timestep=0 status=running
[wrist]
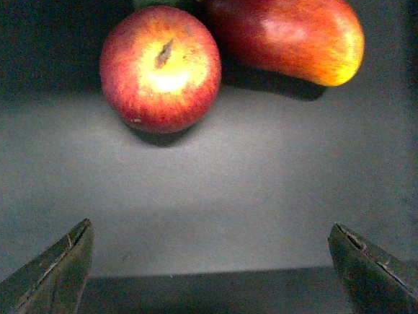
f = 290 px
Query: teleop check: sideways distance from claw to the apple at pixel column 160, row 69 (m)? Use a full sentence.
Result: The side-to-side move that centers the gripper on the apple at pixel column 160, row 69 is 0.023 m to the left.
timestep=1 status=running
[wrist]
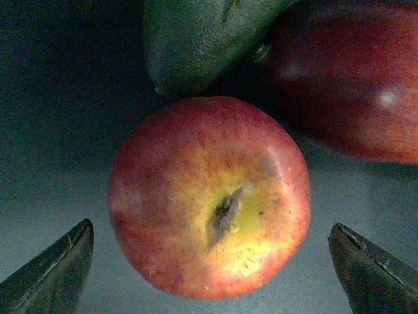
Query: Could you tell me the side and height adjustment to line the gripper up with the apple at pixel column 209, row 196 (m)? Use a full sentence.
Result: Aiming the tool tip at the apple at pixel column 209, row 196 without moving forward requires 0.002 m to the left and 0.022 m up.
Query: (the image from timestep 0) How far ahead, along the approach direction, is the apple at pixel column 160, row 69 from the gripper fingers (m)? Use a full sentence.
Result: The axial distance from the jaws to the apple at pixel column 160, row 69 is 0.087 m.
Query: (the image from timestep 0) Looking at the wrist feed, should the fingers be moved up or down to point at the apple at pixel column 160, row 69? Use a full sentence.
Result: To point straight at the apple at pixel column 160, row 69, the robot's hand shifts in its camera picture up.
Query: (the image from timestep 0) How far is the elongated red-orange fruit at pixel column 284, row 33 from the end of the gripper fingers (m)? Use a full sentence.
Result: The elongated red-orange fruit at pixel column 284, row 33 lies roughly 0.146 m from the fingertips.
